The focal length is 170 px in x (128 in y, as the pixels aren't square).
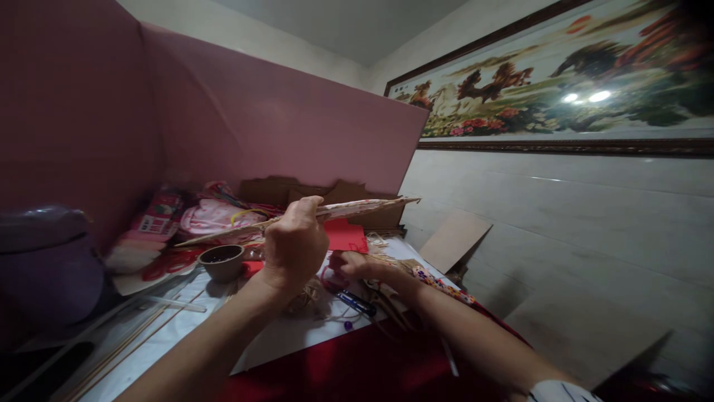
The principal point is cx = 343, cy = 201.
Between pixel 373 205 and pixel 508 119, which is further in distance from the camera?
pixel 508 119

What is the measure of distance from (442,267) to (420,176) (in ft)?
3.560

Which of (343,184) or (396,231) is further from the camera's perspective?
(396,231)

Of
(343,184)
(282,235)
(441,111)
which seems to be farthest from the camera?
(441,111)

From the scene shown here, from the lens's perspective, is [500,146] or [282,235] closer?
[282,235]

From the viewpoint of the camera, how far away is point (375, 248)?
554 mm

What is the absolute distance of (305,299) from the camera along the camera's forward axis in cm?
28.3

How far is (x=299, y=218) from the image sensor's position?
0.550 ft

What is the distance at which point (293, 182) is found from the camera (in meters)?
0.594

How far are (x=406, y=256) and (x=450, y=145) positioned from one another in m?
1.396

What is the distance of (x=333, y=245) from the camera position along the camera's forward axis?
1.709 feet

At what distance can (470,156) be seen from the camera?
1.321 metres

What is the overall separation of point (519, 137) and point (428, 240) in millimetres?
1179

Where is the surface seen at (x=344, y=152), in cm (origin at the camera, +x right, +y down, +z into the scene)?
(0.5, -22.5, 60.2)

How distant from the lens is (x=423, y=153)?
1653 millimetres

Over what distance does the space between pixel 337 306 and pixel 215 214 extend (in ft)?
1.283

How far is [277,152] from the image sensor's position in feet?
1.793

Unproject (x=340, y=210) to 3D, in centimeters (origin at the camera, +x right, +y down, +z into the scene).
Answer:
(-0.3, 1.5, 23.7)

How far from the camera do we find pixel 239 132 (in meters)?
0.496

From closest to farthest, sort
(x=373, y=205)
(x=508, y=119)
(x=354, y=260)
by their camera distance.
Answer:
(x=373, y=205) < (x=354, y=260) < (x=508, y=119)

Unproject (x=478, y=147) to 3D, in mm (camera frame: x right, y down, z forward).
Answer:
(968, -521, 1247)

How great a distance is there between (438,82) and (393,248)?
1.877 meters

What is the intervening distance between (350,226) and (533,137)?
129.8 centimetres
